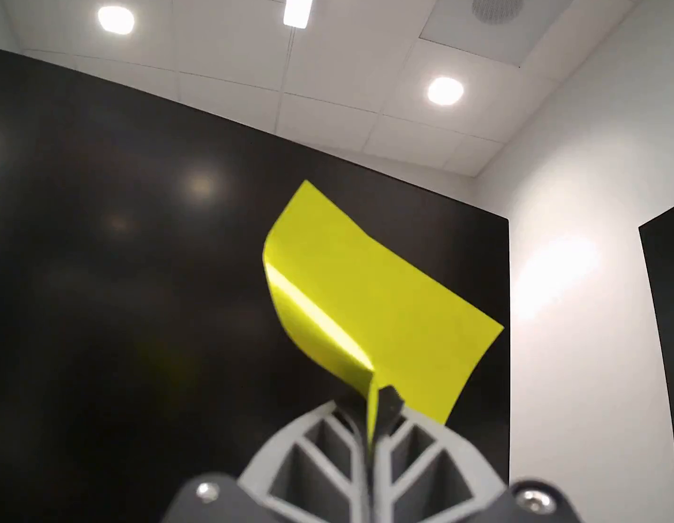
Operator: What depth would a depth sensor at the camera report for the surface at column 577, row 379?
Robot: Approximately 2.00 m
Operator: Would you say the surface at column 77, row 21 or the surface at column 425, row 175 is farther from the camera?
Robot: The surface at column 425, row 175
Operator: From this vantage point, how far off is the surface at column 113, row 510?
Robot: Approximately 0.25 m
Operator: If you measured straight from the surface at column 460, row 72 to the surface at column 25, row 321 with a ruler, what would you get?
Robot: Approximately 2.61 m
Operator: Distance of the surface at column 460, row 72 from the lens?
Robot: Approximately 2.47 m
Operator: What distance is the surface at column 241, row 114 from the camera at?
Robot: Approximately 2.95 m
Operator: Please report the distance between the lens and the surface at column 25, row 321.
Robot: Approximately 0.25 m
